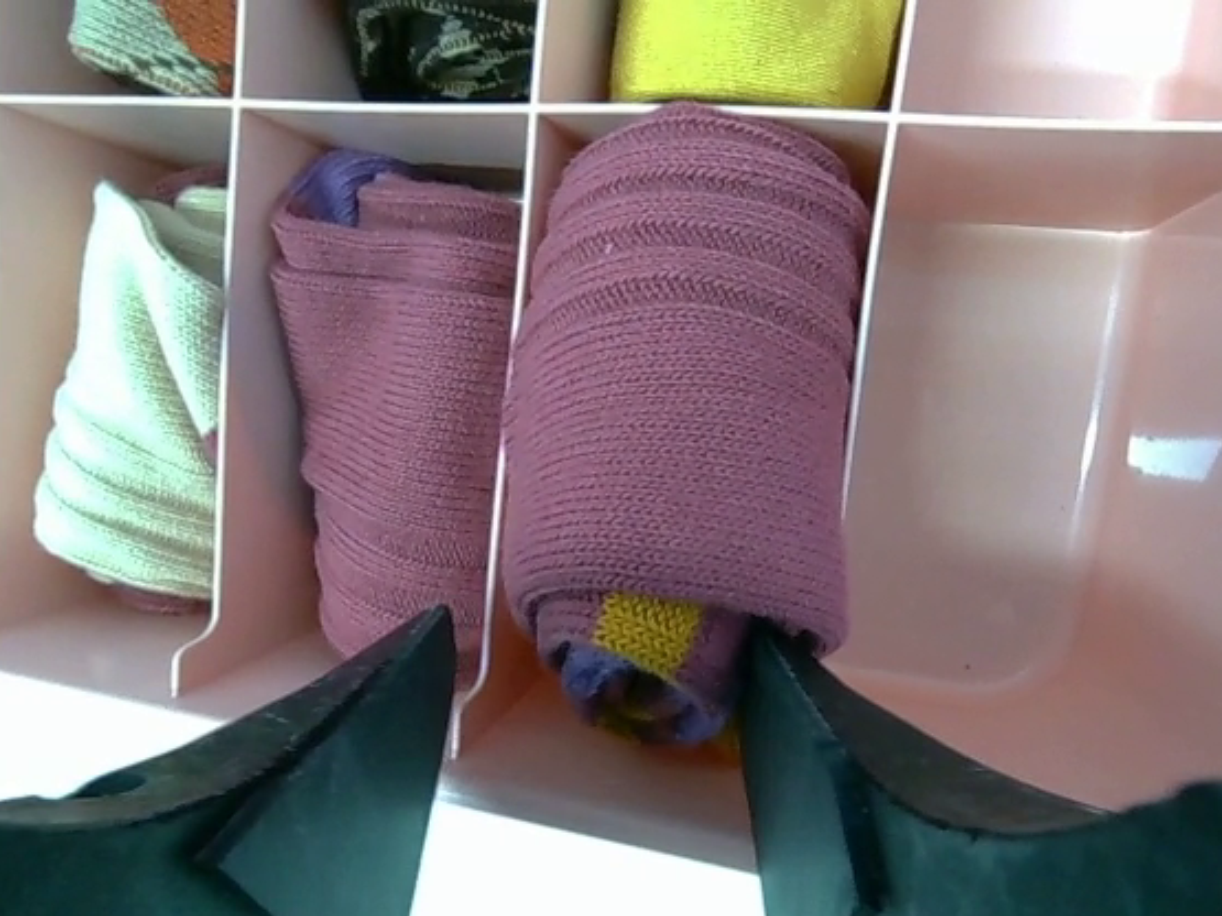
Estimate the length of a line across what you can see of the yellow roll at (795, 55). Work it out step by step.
Real size ~ 5.3 cm
Endpoints: (613, 55), (895, 55)
Apparent size = 895 - 613 = 282 px
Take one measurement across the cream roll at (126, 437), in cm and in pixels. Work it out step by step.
Real size ~ 8.0 cm
Endpoints: (122, 586), (135, 199)
Apparent size = sqrt((135 - 122)**2 + (586 - 199)**2) = 387 px
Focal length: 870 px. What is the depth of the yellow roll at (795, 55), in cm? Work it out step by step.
Depth = focal length * real size / apparent size = 870 * 5.3 / 282 = 16.4 cm
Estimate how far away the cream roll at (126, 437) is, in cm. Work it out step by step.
Depth = focal length * real size / apparent size = 870 * 8.0 / 387 = 18.0 cm
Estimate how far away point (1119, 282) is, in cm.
18.4
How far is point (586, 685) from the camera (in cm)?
13.7
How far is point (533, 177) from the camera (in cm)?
14.8
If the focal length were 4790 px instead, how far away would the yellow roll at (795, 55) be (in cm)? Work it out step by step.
Depth = focal length * real size / apparent size = 4790 * 5.3 / 282 = 90.0 cm
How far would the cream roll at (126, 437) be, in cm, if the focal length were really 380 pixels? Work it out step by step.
Depth = focal length * real size / apparent size = 380 * 8.0 / 387 = 7.9 cm
